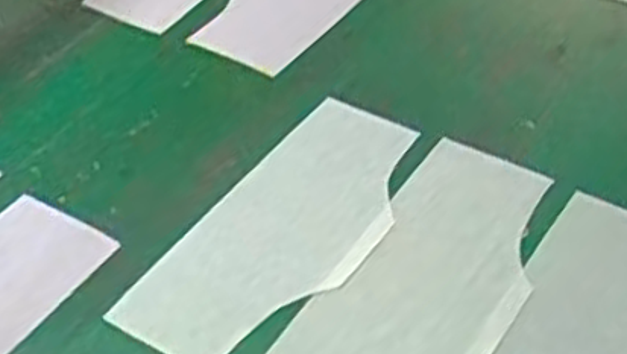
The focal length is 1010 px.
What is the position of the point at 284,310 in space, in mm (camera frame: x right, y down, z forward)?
(-21, 99, 754)

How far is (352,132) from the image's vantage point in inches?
34.57

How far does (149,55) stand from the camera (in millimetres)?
1022

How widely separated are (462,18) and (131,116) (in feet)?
1.088

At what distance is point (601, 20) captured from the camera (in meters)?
0.978

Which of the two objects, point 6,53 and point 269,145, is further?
point 6,53

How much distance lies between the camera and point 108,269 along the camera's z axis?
2.642 feet

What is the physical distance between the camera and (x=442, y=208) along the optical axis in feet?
2.619

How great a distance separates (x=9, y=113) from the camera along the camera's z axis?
980 mm

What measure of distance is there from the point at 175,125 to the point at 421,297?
1.024ft

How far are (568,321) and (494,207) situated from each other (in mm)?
121

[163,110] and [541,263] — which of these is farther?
[163,110]

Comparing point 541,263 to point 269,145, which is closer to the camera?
point 541,263

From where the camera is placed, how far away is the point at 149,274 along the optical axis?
0.793 m

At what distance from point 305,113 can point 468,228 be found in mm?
201

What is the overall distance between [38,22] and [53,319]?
1.430ft

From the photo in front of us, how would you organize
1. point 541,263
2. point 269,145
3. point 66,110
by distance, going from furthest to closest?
point 66,110 → point 269,145 → point 541,263

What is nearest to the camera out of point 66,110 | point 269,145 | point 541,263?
point 541,263

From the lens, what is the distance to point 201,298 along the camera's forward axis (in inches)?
30.24

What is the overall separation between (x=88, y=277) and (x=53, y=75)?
0.997 ft

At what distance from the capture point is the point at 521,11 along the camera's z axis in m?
0.998

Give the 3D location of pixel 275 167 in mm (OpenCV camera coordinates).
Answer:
(-32, -8, 852)

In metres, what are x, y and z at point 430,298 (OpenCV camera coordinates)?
(0.085, 0.088, 0.731)
